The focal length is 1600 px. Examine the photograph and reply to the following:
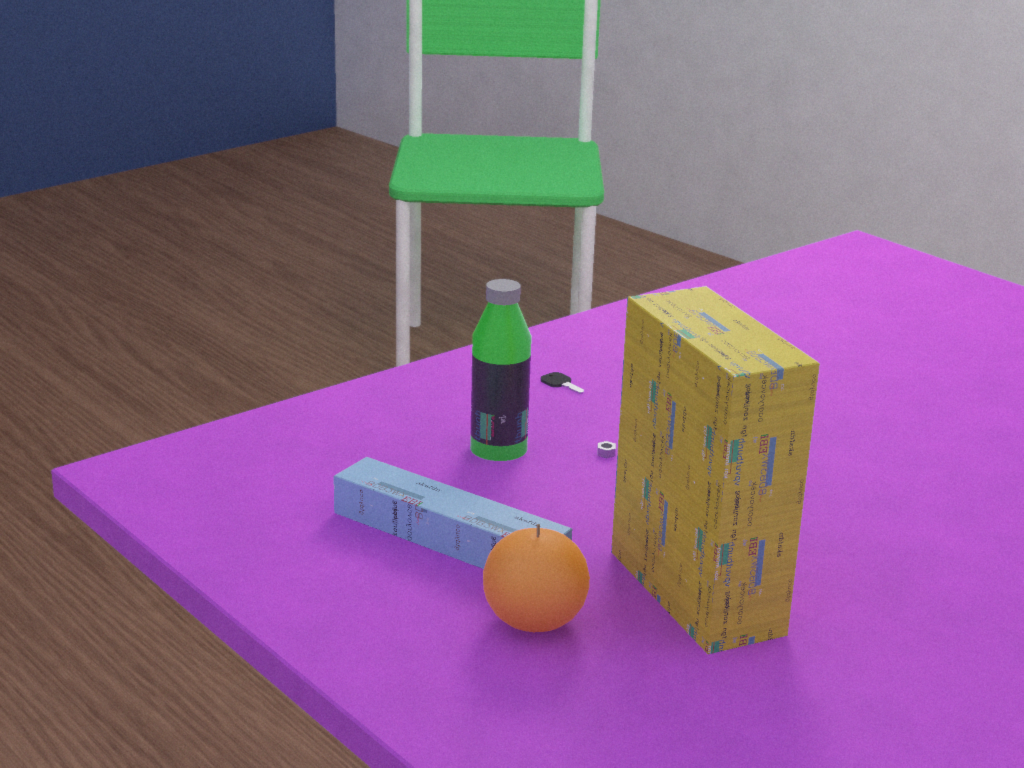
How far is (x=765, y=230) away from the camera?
415.3cm

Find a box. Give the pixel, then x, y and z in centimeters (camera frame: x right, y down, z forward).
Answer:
[429, 511], at (-6.6, 10.2, 128.2)

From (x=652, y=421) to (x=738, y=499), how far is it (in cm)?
10.7

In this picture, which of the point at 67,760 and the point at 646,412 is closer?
the point at 646,412

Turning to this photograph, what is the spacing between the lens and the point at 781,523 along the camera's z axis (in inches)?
45.17

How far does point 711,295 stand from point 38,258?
3214mm

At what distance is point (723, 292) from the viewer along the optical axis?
1846 mm

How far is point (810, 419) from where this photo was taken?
1.120 meters

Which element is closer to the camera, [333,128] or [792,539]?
[792,539]

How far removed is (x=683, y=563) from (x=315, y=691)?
0.285m

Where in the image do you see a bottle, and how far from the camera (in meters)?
(500,376), 1.408 meters

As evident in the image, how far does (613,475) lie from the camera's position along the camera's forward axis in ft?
4.670

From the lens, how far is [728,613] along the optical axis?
1.161m

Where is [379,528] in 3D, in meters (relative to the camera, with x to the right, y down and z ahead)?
(-0.109, 0.119, 1.321)

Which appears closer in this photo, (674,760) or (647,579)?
(674,760)

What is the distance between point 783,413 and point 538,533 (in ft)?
0.660

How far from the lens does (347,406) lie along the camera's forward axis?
1.538m

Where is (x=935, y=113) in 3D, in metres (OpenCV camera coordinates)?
(0.981, -0.626, 3.701)

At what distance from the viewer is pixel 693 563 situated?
46.03 inches
